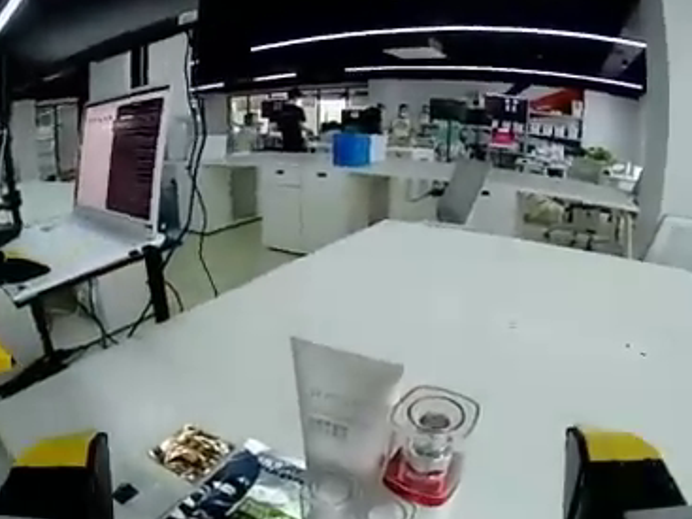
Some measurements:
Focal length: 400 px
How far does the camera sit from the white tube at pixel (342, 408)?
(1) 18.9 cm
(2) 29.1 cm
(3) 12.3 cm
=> (1) 18.9 cm
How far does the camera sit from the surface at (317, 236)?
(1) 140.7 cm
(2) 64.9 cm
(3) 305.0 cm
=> (3) 305.0 cm
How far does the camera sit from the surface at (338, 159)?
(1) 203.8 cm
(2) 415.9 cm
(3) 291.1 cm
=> (3) 291.1 cm
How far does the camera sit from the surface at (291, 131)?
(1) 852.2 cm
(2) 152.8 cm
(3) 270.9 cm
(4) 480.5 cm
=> (4) 480.5 cm
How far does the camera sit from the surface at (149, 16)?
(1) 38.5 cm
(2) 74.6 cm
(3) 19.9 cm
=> (1) 38.5 cm
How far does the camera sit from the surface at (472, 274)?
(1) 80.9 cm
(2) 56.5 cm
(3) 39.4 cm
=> (1) 80.9 cm
